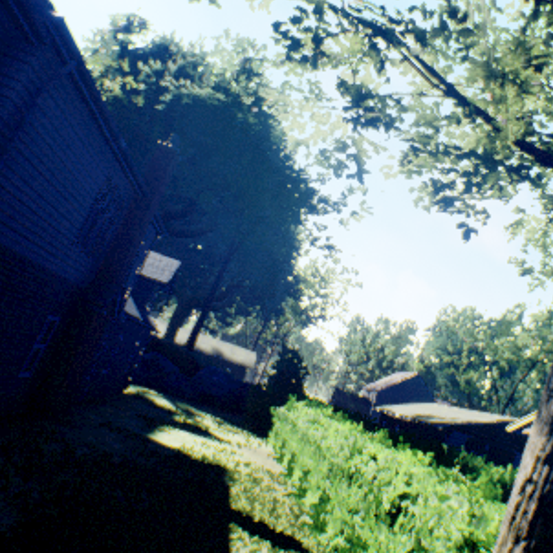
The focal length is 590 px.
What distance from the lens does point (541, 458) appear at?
540 cm

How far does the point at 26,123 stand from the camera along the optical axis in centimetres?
1036

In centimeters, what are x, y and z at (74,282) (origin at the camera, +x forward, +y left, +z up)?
(1722, 538, -2)

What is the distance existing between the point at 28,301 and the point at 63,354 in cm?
403

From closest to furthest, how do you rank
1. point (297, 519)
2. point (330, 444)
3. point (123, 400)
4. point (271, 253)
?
1. point (297, 519)
2. point (330, 444)
3. point (123, 400)
4. point (271, 253)

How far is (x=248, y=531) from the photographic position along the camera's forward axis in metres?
13.4

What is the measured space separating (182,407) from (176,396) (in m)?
9.42

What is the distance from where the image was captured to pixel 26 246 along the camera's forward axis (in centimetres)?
1302

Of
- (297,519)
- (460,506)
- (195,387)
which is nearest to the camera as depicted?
(460,506)

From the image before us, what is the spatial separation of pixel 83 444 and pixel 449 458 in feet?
86.1

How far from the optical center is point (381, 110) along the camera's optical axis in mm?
6085

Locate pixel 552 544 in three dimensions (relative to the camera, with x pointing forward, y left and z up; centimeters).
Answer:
(524, -242, -230)

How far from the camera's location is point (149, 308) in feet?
108

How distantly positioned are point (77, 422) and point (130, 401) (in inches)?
418

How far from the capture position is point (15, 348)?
593 inches

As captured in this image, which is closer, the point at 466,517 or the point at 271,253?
the point at 466,517

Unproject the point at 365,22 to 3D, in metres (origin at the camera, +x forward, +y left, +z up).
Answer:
(4.46, -0.72, 2.06)

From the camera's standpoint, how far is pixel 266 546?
12.8m

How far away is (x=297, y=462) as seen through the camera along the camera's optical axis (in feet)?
68.2

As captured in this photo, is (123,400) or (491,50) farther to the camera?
(123,400)

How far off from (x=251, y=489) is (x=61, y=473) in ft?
20.8

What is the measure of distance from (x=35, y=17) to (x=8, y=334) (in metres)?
7.60

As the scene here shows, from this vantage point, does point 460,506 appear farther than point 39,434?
No
